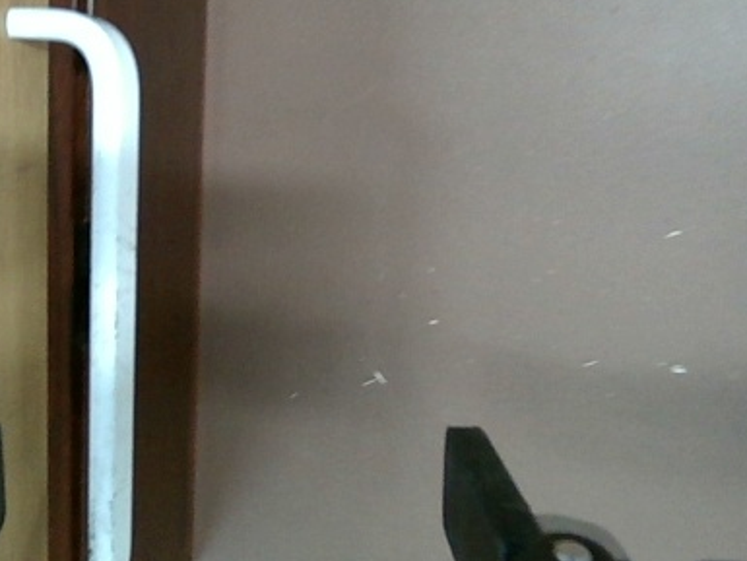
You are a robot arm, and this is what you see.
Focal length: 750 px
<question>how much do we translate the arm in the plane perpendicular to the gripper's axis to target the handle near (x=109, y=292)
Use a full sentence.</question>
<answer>You point straight at the handle near (x=109, y=292) after moving 3.1 cm left and 3.1 cm up.</answer>
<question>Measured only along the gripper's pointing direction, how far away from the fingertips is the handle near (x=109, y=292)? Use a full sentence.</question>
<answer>Measured along the approach axis, the fingertips are short of the handle near (x=109, y=292) by 3.3 cm.</answer>
